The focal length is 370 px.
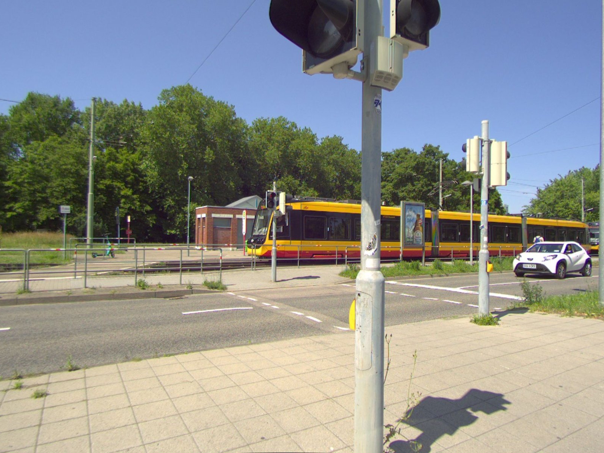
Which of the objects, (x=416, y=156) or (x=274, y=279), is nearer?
(x=274, y=279)

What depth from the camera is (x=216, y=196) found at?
188 ft

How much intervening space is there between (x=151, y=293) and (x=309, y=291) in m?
4.26

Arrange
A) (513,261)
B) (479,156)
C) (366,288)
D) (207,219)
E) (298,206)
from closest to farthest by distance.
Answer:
(479,156)
(366,288)
(513,261)
(298,206)
(207,219)

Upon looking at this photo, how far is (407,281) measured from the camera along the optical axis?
13052 millimetres

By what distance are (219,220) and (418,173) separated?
37.1 m

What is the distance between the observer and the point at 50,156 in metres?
42.1

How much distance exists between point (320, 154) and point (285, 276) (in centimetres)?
5424

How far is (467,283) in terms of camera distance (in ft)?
40.9

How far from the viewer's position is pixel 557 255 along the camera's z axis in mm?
15720

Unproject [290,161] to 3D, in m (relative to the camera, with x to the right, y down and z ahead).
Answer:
(-2.26, -11.82, 70.11)

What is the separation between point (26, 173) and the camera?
4288cm

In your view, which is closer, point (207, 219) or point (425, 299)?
point (425, 299)

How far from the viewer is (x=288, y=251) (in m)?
19.7

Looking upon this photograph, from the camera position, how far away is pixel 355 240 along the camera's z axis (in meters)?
2.06

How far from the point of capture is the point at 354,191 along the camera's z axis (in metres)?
1.97

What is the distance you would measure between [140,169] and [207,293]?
43.1 metres

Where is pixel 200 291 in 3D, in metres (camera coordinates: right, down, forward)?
(-2.89, 1.77, 10.43)

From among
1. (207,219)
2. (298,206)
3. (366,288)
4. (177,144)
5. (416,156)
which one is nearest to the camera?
(366,288)

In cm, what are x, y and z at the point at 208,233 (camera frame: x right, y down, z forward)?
(-721, 51, 2842)

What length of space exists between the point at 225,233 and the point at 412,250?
14079mm

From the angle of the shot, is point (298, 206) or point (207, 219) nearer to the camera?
point (298, 206)

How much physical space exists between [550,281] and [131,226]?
4578 cm
